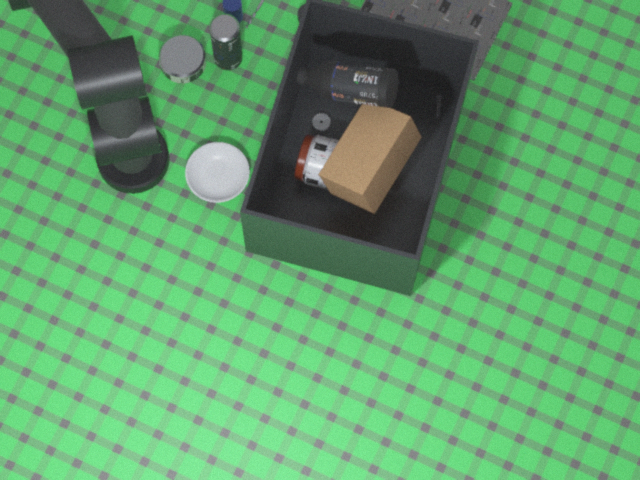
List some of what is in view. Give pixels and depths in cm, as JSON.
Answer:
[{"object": "can", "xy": [226, 41], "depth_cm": 265.4}, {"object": "gear", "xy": [320, 125], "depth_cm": 273.3}]

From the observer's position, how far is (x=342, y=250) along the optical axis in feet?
8.226

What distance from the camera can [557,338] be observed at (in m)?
2.631

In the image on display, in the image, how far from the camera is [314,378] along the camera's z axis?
8.557 ft

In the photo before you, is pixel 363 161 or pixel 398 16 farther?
pixel 398 16

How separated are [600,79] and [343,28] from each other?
0.495 meters

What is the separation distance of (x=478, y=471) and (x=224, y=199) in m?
0.644

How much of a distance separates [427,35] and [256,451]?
76.0 centimetres

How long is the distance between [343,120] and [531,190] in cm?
35.9

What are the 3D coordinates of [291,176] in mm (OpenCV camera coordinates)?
(-51, -113, 2714)

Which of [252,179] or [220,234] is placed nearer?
[252,179]

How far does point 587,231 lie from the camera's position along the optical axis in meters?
2.689

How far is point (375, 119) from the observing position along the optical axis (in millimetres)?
2560

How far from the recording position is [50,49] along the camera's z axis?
9.150 feet

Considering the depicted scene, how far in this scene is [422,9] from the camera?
2.802 metres

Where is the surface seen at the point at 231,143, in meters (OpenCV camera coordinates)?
(-0.159, -0.173, 2.735)

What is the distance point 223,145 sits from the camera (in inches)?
106.55
